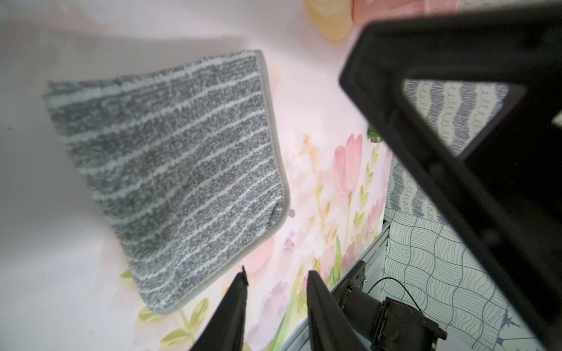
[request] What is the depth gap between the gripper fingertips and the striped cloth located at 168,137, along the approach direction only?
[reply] ~4.1 cm
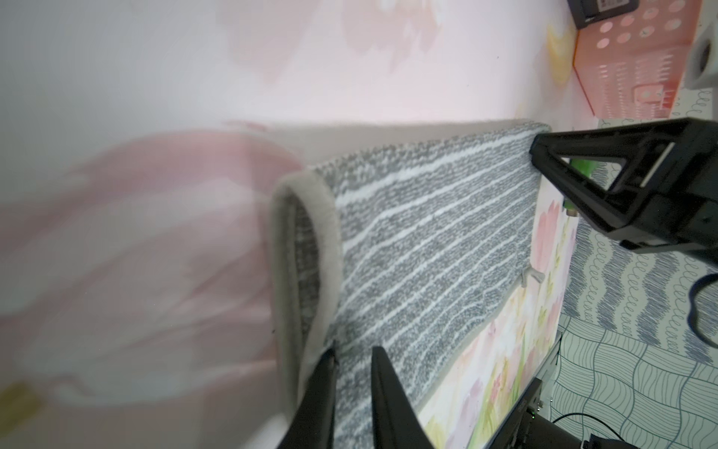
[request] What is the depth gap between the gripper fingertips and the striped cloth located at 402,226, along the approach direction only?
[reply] ~3.0 cm
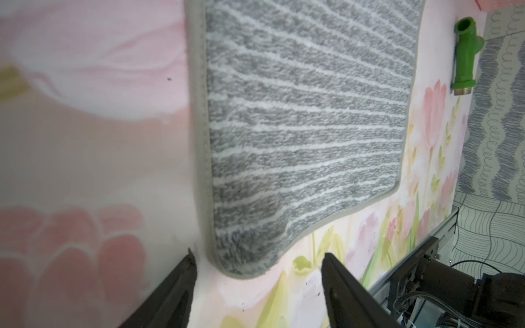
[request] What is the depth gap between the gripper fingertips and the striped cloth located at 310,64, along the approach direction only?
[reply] ~6.6 cm
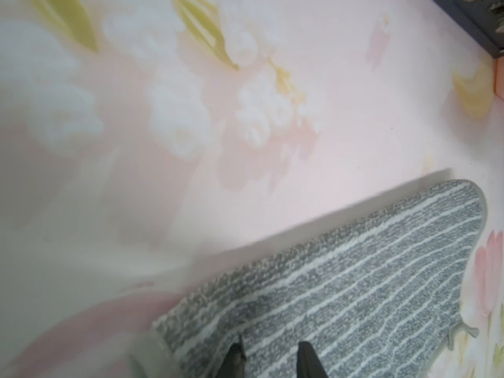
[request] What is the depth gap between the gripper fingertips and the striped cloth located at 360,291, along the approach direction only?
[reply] ~5.7 cm
